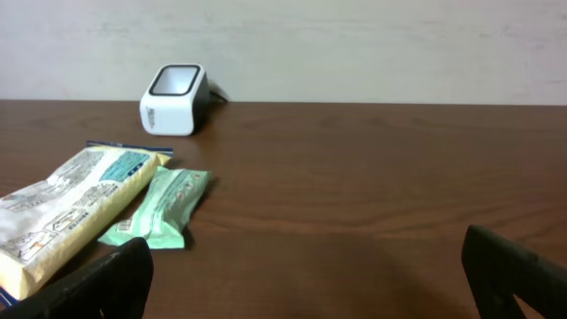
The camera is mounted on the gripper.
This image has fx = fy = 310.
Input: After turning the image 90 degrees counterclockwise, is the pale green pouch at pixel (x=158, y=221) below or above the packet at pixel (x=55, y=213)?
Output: above
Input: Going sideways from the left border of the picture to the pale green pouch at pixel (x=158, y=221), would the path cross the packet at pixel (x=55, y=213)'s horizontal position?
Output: yes
